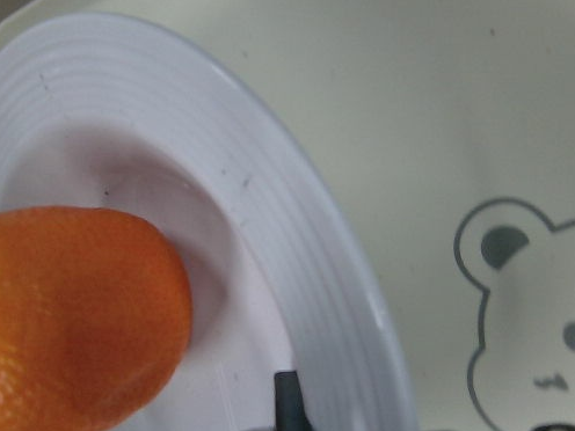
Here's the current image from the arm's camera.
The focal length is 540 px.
distance camera to the point at (186, 324) (cm):
16.3
the point at (24, 279) or the point at (80, 189) nearer camera:
point at (24, 279)
further back: the point at (543, 148) or the point at (257, 88):
point at (257, 88)
depth reading for the point at (512, 304) (cm):
19.9
the point at (46, 29) depth value (cm):
14.3
range the point at (186, 324) to the point at (543, 148) (cm):
13.4
estimated 3D distance, the point at (257, 88) to the point at (80, 189) (cm):
9.7
